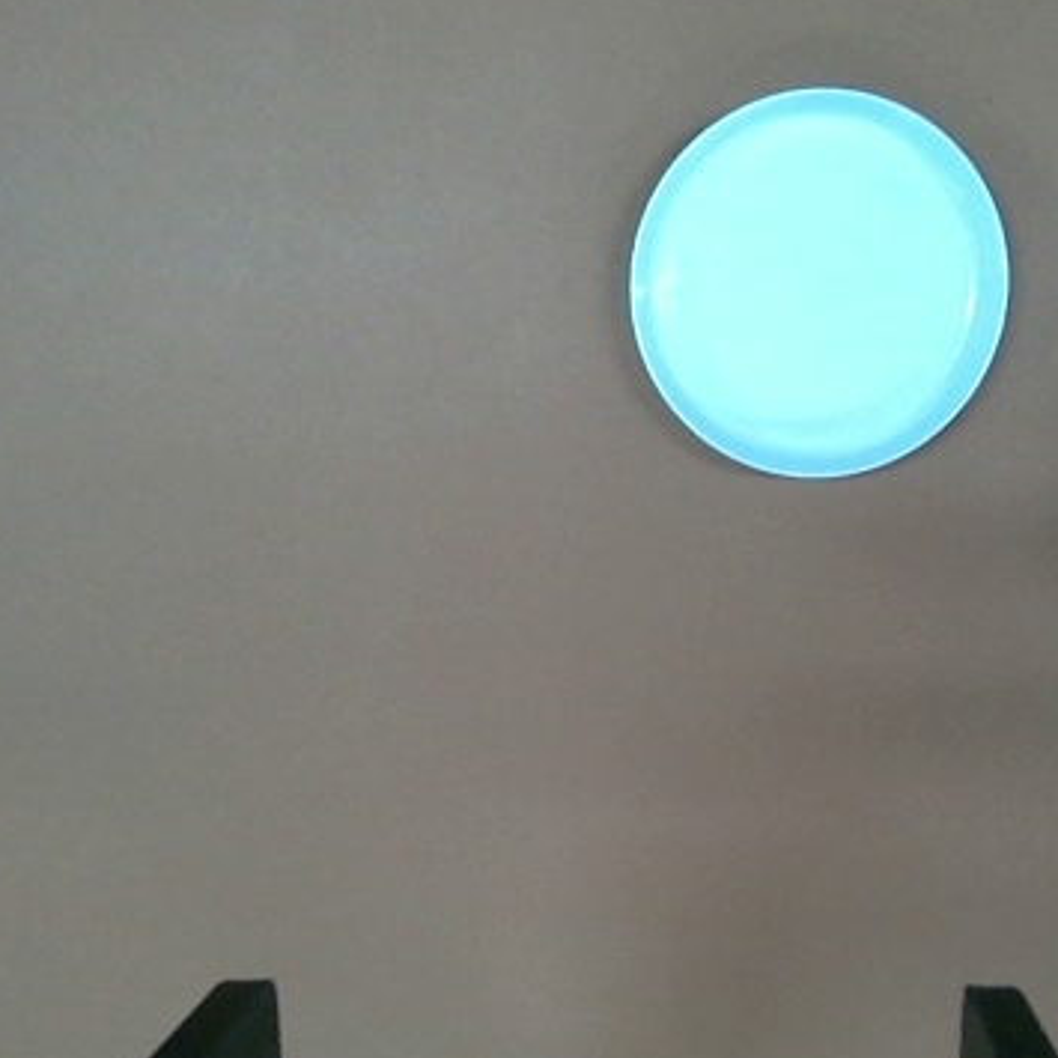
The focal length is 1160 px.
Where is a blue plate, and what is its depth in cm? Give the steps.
Pixel: (818, 266)
Opposite edges: (819, 90), (819, 475)
Size in the image = 475 - 90 = 385 px
Physical size ~ 18.5 cm
Distance from the camera = focal length * physical size / size in the image = 1160 * 18.5 / 385 = 55.7 cm
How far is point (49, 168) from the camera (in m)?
0.576
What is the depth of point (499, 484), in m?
0.609
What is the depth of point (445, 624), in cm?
62.6
